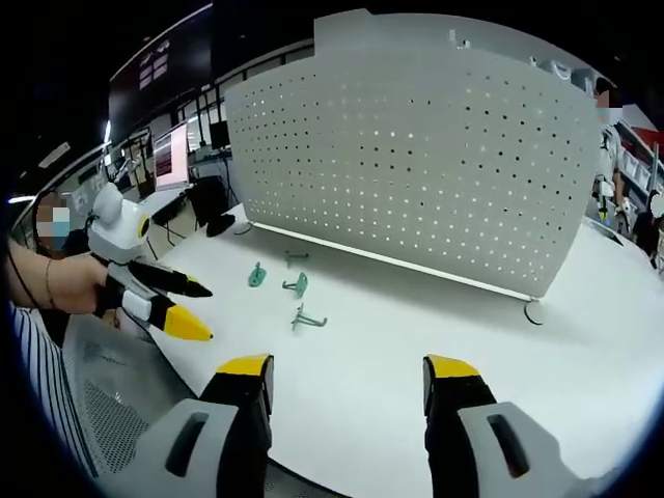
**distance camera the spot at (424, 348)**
Roughly 26 centimetres.

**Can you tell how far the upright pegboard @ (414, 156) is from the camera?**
The camera is 28 centimetres from the upright pegboard @ (414, 156).

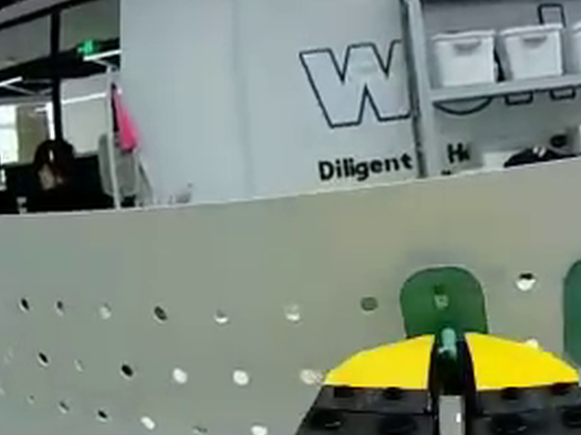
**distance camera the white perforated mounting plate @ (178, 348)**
Roughly 17 centimetres.

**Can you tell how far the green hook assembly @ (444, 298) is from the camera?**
The camera is 13 centimetres from the green hook assembly @ (444, 298).

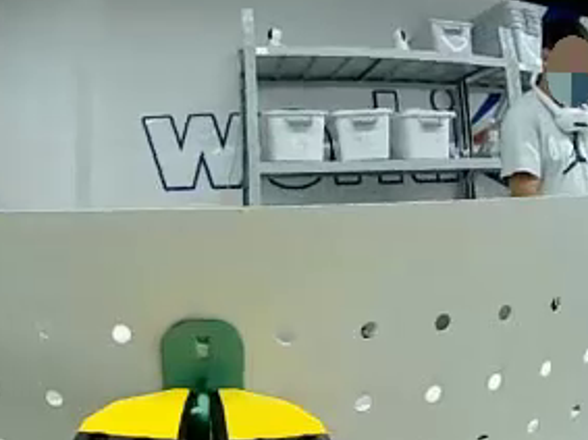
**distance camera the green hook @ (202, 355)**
Roughly 12 centimetres.

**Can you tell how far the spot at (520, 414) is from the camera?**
The camera is 15 centimetres from the spot at (520, 414).

